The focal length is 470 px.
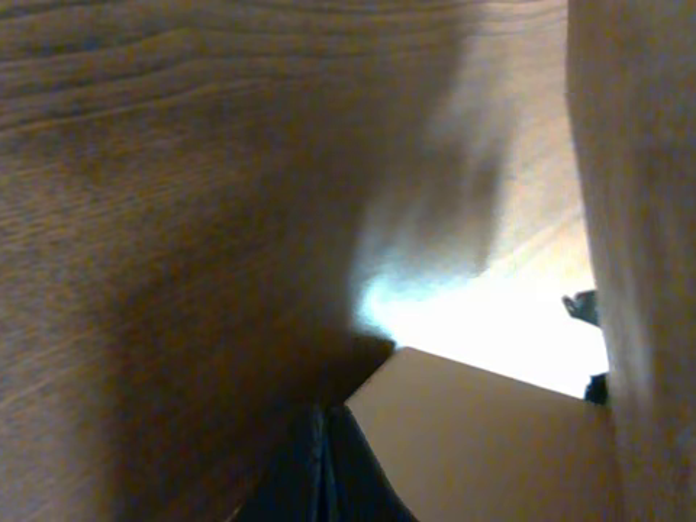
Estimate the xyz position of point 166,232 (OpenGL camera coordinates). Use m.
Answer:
(-0.052, 0.008, -0.132)

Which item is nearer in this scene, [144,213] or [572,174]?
[144,213]

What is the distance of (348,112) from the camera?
17.4 centimetres

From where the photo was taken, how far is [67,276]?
11.5cm

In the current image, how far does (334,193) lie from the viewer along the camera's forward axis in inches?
7.03

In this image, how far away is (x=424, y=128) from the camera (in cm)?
21.1

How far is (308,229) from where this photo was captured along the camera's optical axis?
0.569 feet

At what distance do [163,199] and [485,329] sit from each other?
0.242 meters

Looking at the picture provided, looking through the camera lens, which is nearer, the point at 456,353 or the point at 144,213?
the point at 144,213

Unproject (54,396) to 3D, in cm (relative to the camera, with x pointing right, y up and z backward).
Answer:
(-7.7, -3.6, -12.0)

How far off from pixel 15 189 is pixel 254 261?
73 millimetres

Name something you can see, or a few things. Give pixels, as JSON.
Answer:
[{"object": "tan-brown cardboard box", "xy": [676, 189]}]

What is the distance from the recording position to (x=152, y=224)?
5.05 inches

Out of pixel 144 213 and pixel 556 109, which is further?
pixel 556 109

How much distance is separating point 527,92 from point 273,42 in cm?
18.8

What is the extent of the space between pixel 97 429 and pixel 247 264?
0.066 m

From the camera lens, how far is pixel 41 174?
0.346 feet

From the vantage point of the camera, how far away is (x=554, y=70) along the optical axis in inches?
11.75
